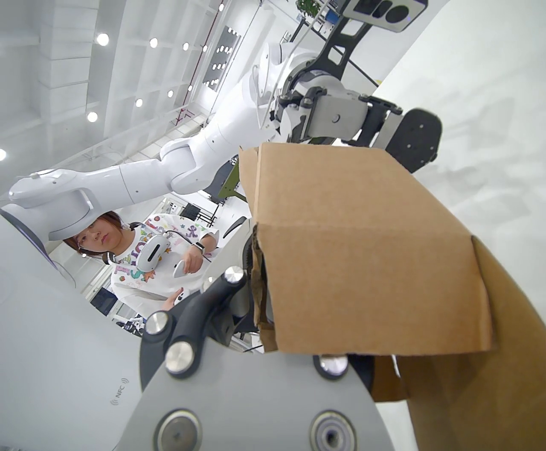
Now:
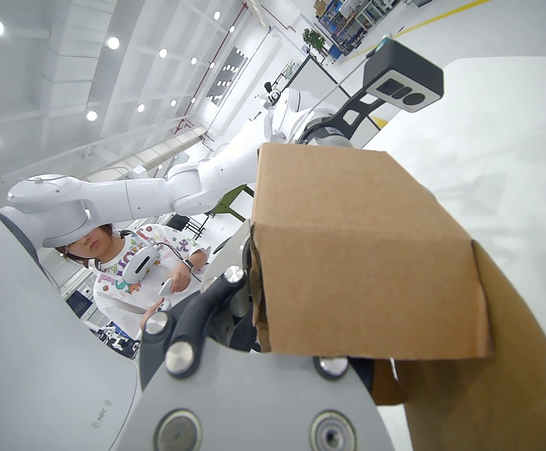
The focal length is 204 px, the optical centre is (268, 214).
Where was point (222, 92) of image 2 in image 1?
[219, 75]
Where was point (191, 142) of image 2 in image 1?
[193, 132]
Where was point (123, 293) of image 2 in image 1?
[139, 281]
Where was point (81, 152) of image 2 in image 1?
[87, 155]
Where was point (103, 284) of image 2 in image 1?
[119, 275]
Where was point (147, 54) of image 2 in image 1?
[138, 45]
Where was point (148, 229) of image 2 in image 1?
[156, 218]
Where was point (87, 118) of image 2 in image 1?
[88, 120]
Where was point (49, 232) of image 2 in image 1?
[53, 225]
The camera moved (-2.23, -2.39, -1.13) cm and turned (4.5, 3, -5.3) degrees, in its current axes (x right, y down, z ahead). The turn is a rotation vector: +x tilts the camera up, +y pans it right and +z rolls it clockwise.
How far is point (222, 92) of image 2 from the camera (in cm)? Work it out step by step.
Same point in image 1: (219, 75)
Lens distortion: small
Corrected for the turn = (219, 75) rotated by (-4.5, -3, 5.3) degrees = (222, 92)
Disparity in x = 222 - 222 = 0 px, too small to triangulate
Estimated depth: about 585.9 cm
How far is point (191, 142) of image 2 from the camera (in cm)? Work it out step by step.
Same point in image 1: (193, 132)
Lens distortion: small
Corrected for the turn = (193, 132) rotated by (-4.5, -3, 5.3) degrees = (190, 142)
Disparity in x = 190 - 191 = -1 px, too small to triangulate
Estimated depth: about 596.9 cm
